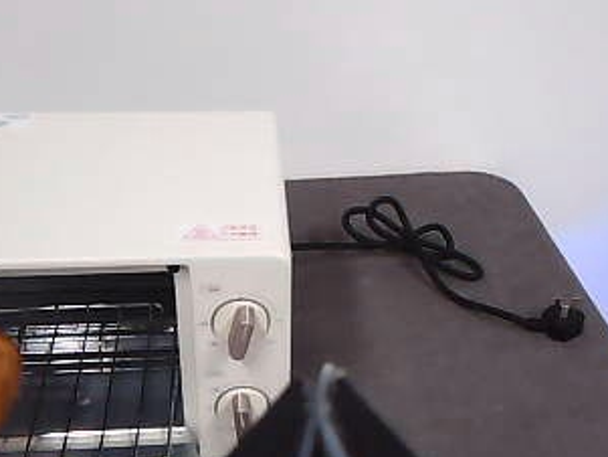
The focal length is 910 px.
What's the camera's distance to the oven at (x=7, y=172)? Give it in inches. 25.2
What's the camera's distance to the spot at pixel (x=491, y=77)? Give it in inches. 40.4
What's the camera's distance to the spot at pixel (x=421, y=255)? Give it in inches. 36.2
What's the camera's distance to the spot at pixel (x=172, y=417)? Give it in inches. 26.5
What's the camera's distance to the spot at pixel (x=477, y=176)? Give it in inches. 42.8
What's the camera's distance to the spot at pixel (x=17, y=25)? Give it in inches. 36.1
